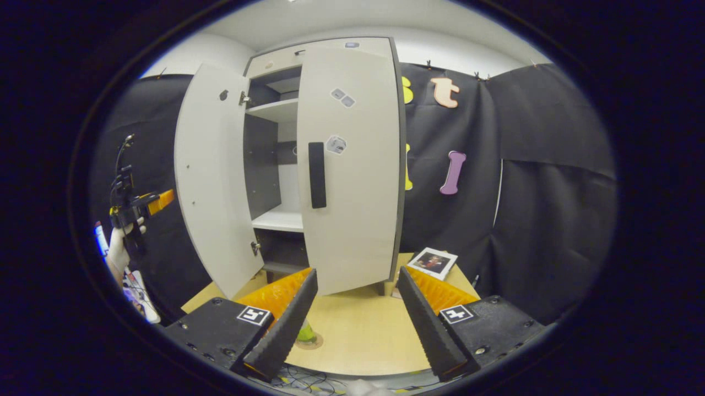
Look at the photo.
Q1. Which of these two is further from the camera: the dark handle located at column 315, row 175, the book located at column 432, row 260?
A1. The book

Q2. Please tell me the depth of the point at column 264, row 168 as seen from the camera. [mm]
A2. ~616 millimetres

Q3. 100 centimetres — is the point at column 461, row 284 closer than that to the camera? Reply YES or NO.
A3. YES

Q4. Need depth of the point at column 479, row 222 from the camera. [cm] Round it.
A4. ~95 centimetres

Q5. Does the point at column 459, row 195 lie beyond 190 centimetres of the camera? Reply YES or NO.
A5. NO

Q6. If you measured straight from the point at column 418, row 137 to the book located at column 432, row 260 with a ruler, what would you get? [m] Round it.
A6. ~0.74 metres

